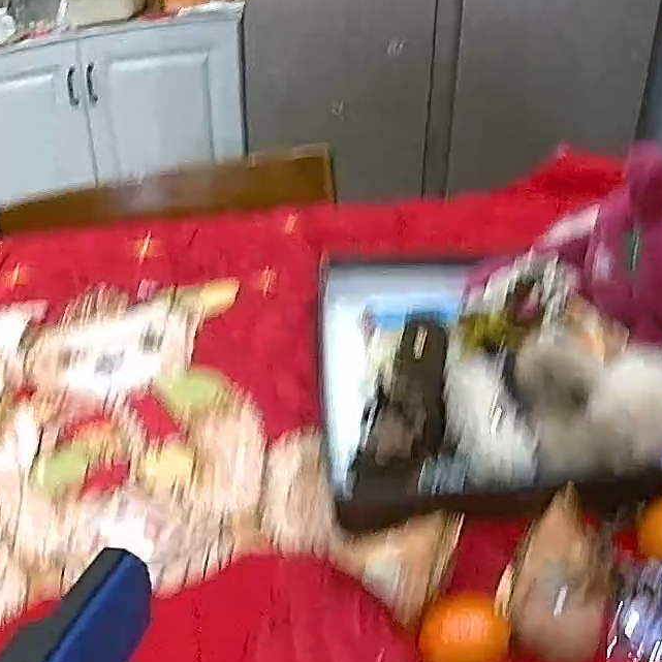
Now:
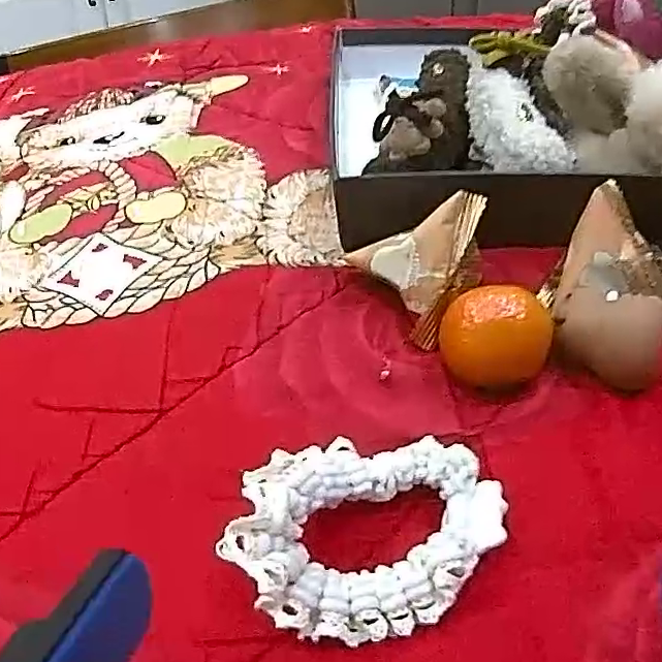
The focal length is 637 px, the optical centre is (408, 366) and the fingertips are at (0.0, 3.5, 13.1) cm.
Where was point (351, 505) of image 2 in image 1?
out of view
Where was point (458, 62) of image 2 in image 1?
[438, 337]
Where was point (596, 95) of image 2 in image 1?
[561, 391]
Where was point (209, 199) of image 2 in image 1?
[213, 461]
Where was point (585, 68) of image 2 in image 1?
[552, 373]
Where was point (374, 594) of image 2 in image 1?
out of view
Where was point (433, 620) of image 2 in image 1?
out of view
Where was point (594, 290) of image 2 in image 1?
[544, 600]
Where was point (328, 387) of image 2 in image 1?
out of view
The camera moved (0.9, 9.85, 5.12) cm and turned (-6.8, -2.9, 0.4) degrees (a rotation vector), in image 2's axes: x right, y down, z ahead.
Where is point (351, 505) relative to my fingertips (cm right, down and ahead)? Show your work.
Same point in image 1: out of view, so can't triangulate
Depth by eye ≈ 18.6 cm
Right of the camera = (x - centre x) · depth / focal length = (351 - 408) · 18.6 / 637 = -1.7 cm
Down from the camera = (y - centre y) · depth / focal length = (505 - 366) · 18.6 / 637 = 4.1 cm
Offset = (right, down, depth) - fingertips = (-1.7, 4.1, 18.6) - (0.0, 3.5, 13.1) = (-1.7, 0.6, 5.5) cm
Between the fingers? no
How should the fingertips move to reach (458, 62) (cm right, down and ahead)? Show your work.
Same point in image 1: (438, 337)
Lens distortion: too large to triangulate
Depth by eye ≈ 31.0 cm
Right of the camera ≈ 2.6 cm
Down from the camera ≈ -16.1 cm
Offset = (right, down, depth) - fingertips = (2.6, -16.1, 31.0) - (0.0, 3.5, 13.1) = (2.6, -19.6, 17.9) cm
Between the fingers? no
